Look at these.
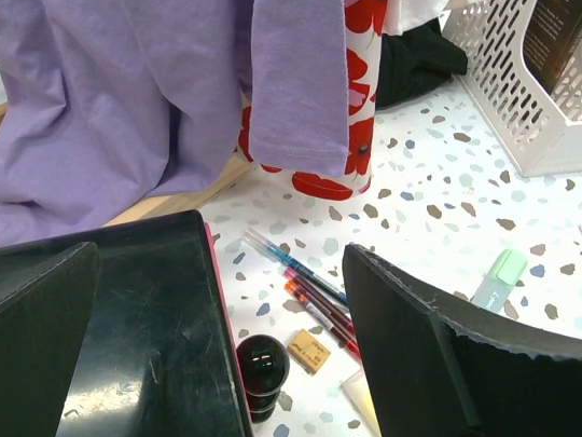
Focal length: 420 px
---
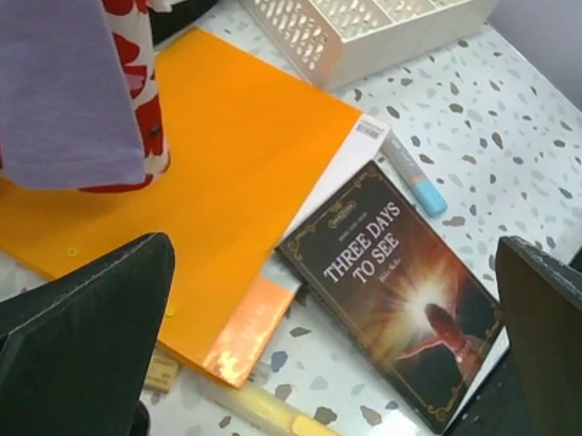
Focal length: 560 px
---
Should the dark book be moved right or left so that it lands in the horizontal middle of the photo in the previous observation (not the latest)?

left

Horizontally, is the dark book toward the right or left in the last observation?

right

